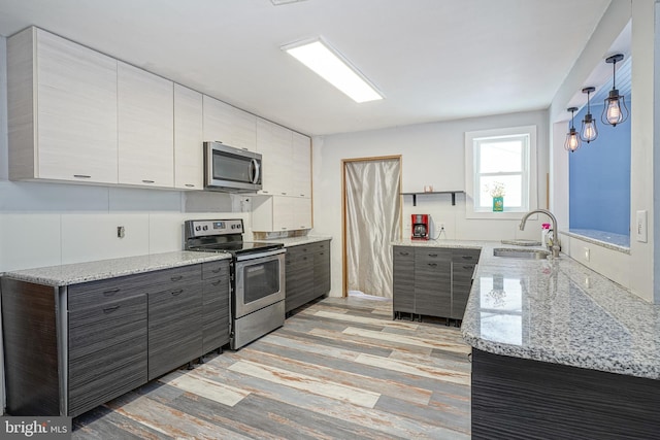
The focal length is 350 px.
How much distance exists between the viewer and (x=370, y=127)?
4.68 m

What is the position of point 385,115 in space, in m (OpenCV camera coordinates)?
(0.65, -1.23, 4.11)

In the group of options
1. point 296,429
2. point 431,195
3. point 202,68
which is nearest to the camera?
point 296,429

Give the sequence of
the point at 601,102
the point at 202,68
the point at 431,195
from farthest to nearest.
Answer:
the point at 431,195
the point at 601,102
the point at 202,68

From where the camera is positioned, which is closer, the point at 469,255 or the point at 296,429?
the point at 296,429

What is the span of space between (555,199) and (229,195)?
3.37 metres

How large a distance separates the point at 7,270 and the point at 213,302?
132 cm

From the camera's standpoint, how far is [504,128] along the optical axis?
13.4 ft

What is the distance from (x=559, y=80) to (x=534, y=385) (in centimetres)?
300

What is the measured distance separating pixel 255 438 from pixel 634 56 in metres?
2.57

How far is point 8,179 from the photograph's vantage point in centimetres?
219

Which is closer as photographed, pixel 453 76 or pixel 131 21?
pixel 131 21

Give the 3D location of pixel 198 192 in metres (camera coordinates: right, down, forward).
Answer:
(-1.32, -0.28, 3.50)

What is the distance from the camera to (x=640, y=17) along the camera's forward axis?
141 centimetres

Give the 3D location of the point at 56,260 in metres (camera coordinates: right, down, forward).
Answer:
(-1.86, 0.27, 2.36)

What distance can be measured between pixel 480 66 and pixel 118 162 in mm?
2790

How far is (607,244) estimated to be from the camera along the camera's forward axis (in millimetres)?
1813

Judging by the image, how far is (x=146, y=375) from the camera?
7.71ft

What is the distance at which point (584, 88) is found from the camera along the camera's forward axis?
2.46m

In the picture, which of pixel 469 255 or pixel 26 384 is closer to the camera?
pixel 26 384

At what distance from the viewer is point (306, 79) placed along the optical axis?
293 centimetres

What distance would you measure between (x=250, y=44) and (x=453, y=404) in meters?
2.69

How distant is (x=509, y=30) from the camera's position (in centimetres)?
216
